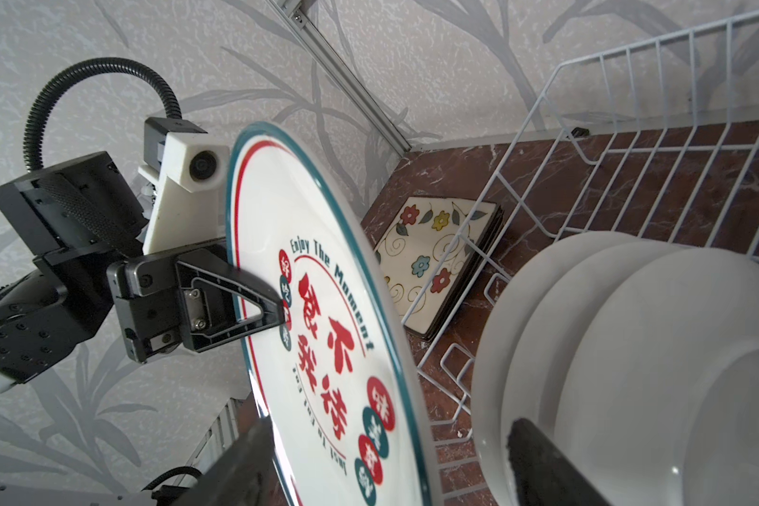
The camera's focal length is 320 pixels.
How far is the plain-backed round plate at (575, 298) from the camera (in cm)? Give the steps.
Physical size ≈ 13.0 cm
Edge pixels: (500, 438), (631, 242)
Apparent size = sqrt((631 - 500)^2 + (438 - 242)^2) = 236 px
Distance = focal length * physical size / apparent size = 320 * 13.0 / 236 = 17.6 cm
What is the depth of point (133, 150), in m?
0.592
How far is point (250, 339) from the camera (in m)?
0.239
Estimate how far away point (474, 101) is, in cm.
60.3
